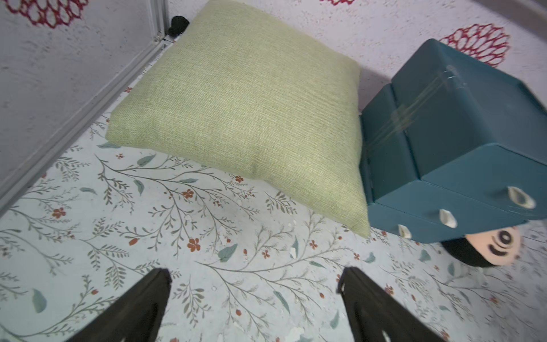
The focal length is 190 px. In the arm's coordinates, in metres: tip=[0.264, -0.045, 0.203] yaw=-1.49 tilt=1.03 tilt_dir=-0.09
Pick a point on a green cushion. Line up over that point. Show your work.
Green cushion: at (244, 102)
Spot straight below the gripper: (220, 286)
Offset right in the picture ≈ -0.003 m
Offset up in the picture ≈ 0.186 m
Picture right, in the arm's axes = (cos(yaw), sin(yaw)) = (cos(-1.49), sin(-1.49)) = (0.081, -0.997)
Picture up, in the arm's axes = (-sin(yaw), cos(yaw)) = (0.997, 0.081)
Move = offset right × picture right + offset up × picture up = -0.003 × (0.081, -0.997) + 0.186 × (0.997, 0.081) = (0.185, 0.018) m
Target = tip + move = (0.264, -0.045) + (0.185, 0.018) = (0.449, -0.027) m
Distance to move = √(0.185² + 0.018²) = 0.186 m
Lined up before moving (within 0.02 m)? 0.186 ≥ 0.02, so no
